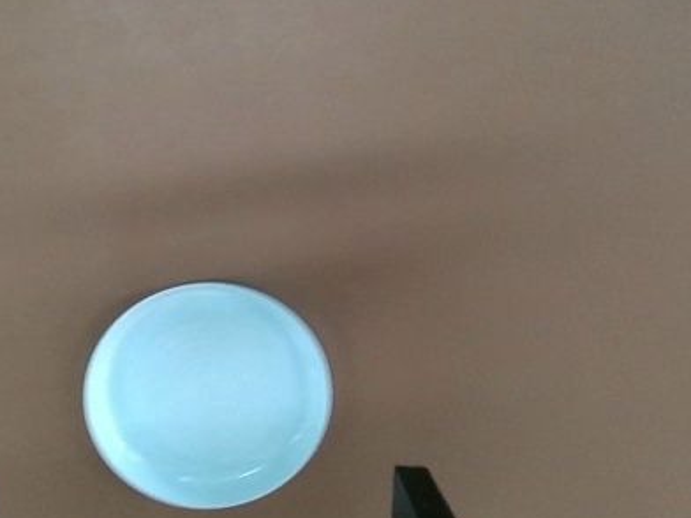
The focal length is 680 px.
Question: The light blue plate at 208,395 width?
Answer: About 7.4 in.

